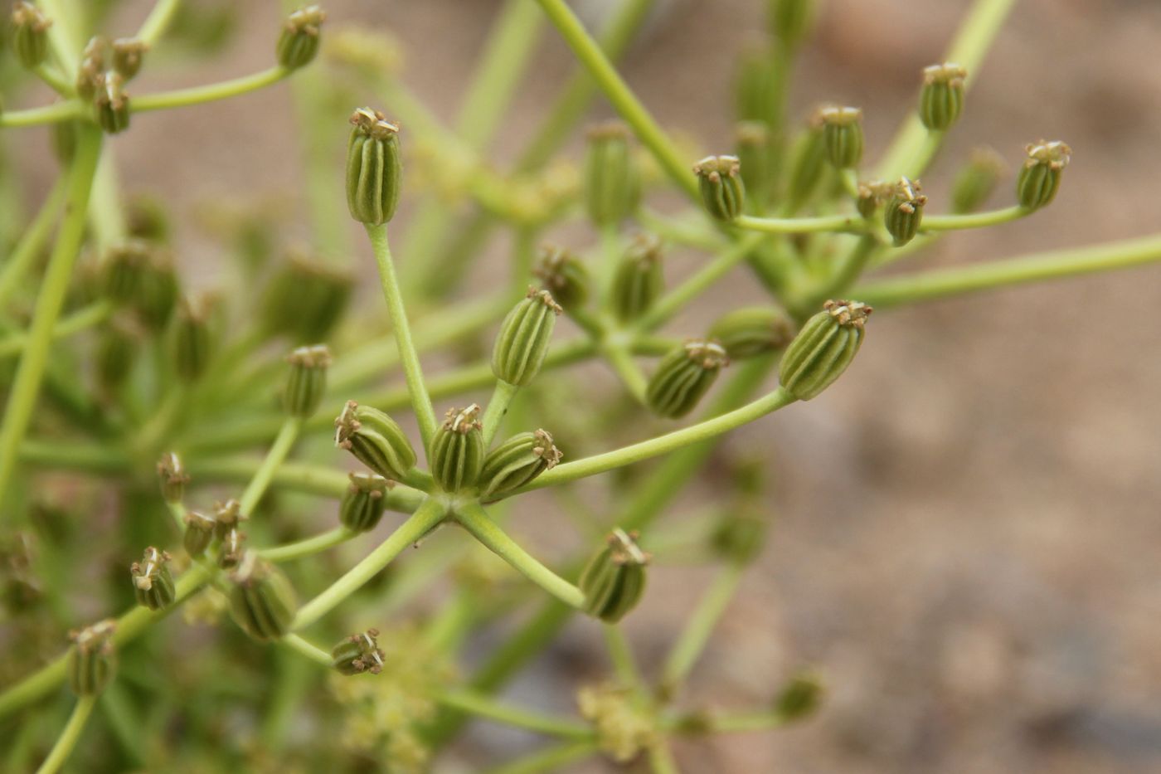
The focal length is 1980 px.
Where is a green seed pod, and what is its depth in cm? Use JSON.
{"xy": [373, 167], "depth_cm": 10.4}
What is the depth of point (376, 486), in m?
0.102
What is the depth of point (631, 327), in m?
0.126
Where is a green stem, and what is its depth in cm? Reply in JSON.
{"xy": [402, 333], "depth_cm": 10.2}
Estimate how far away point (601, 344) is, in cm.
12.6
